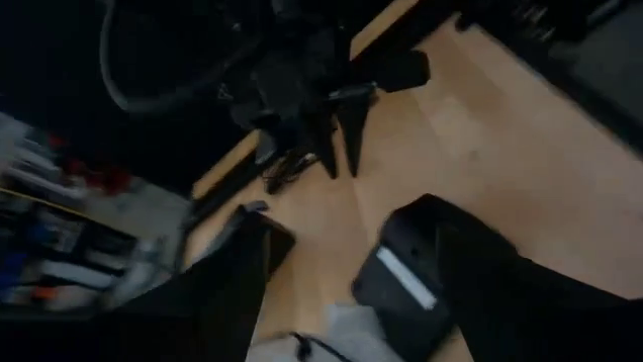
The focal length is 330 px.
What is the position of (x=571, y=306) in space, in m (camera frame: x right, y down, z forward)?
(0.044, 0.022, 0.057)

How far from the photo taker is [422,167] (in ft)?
1.342

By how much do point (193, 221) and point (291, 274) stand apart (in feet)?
1.363

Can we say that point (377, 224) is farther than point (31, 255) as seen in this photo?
No

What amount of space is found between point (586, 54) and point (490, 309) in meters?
0.398

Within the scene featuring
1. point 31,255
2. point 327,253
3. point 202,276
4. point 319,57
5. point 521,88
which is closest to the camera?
point 202,276

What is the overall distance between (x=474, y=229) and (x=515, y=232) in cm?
3.5

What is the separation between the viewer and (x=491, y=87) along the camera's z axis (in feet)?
1.287

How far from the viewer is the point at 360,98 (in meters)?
0.295

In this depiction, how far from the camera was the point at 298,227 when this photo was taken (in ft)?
1.724

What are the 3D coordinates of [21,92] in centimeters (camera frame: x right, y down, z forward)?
(-110.8, -32.7, 120.7)

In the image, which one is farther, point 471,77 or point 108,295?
point 108,295

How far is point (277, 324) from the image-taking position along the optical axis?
1.479ft

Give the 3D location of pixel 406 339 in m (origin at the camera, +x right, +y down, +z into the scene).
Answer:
(0.079, 0.147, 0.301)

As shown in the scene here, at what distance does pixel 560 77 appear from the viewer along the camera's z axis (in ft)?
1.096

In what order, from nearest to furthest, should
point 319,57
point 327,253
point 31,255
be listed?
point 319,57 → point 327,253 → point 31,255

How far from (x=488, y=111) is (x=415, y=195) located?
12.9 cm

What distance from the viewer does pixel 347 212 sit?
1.522ft

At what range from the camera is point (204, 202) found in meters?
0.814

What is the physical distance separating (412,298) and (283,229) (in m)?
0.235

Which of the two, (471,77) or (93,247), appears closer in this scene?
(471,77)

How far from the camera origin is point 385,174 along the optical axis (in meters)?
0.448
